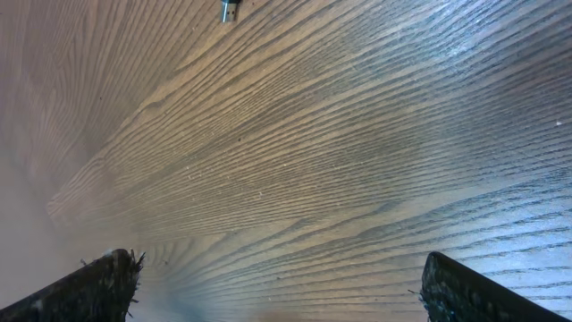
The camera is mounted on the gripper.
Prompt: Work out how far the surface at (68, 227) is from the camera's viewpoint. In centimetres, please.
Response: About 69.0 cm from the camera.

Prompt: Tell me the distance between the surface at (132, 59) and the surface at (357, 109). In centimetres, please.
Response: Around 24.5 cm.

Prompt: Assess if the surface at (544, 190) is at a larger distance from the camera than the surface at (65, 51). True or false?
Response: False

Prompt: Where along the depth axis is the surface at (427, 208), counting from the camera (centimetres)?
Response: Estimated at 17.5 cm.

